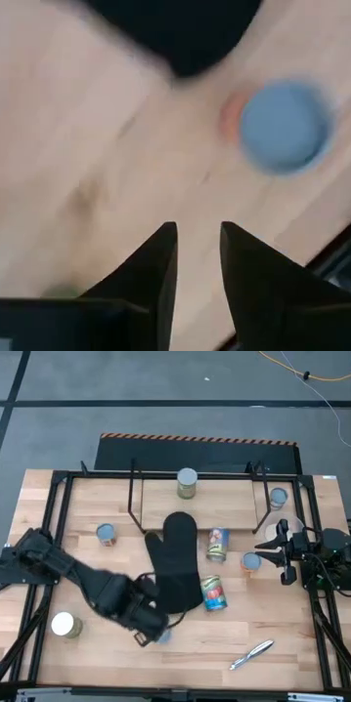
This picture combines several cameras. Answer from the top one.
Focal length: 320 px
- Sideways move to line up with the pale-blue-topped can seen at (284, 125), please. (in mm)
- right by 68 mm
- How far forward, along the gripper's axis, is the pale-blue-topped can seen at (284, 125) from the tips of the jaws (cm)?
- roughly 11.6 cm
